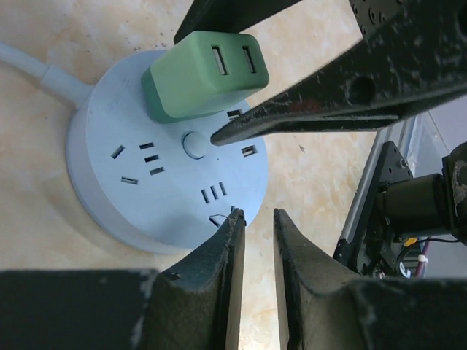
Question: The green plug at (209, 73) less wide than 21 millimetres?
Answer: no

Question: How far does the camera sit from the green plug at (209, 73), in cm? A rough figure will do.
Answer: 12 centimetres, roughly.

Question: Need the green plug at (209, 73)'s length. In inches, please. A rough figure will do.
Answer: around 2 inches

